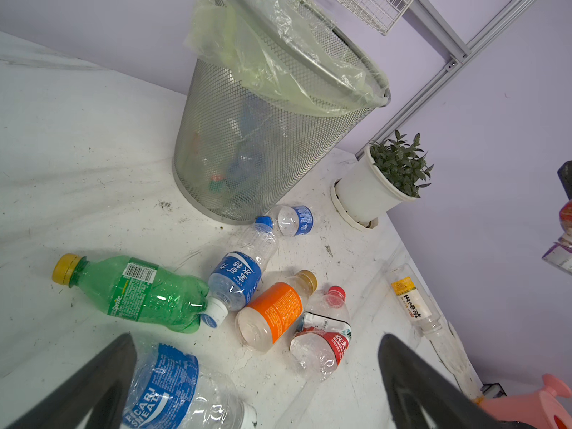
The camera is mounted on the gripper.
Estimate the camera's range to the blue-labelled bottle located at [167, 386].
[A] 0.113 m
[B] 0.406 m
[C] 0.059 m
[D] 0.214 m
D

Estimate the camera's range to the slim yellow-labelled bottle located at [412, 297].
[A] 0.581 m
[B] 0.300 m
A

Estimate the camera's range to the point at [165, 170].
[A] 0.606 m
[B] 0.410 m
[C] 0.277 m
B

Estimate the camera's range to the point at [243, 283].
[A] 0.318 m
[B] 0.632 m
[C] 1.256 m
A

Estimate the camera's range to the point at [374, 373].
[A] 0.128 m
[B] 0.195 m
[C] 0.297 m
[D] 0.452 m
D

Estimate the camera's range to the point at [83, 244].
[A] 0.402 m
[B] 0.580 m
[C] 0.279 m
C

